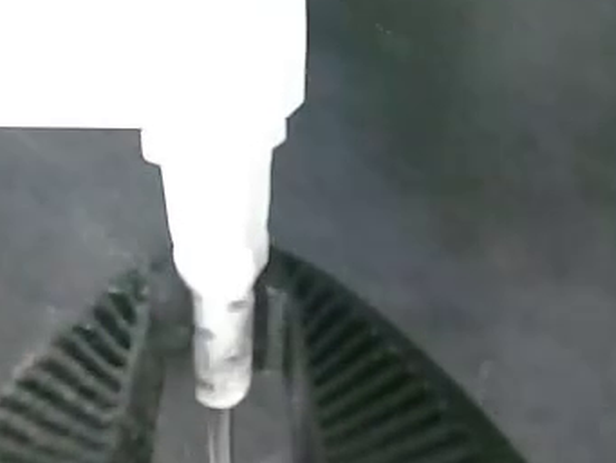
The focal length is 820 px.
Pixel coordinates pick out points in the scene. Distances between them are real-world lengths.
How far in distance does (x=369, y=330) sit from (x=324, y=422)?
1.9cm

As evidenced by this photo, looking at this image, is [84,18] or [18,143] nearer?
[84,18]

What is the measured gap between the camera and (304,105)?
0.499 feet

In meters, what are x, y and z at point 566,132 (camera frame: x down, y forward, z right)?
(-0.018, 0.150, 0.047)

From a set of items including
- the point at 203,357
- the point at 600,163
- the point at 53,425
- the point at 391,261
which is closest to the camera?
the point at 53,425

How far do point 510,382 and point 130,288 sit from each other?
10.8cm

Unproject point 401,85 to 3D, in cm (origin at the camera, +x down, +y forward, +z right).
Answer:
(-2.6, 14.7, 1.7)

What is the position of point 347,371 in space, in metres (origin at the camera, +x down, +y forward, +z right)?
(0.018, 0.106, 0.005)

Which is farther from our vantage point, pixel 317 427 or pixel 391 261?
pixel 391 261

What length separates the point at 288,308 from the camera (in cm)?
12.1

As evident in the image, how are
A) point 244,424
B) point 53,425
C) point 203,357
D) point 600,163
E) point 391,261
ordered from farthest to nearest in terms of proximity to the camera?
point 244,424 > point 391,261 > point 600,163 > point 203,357 > point 53,425

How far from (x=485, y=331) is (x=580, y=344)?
0.021m

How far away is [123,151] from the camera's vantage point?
0.163 meters

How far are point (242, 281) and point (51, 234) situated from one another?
7.1 cm

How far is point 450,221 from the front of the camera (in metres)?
0.167

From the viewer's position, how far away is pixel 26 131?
16.1 cm

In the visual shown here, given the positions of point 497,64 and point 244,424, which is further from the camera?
point 244,424

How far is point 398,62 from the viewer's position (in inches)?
5.67

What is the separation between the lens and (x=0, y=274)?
0.621 ft

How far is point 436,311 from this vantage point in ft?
0.603

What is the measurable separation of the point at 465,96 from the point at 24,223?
0.322 feet

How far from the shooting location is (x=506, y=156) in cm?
15.5

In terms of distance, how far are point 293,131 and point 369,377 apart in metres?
0.064
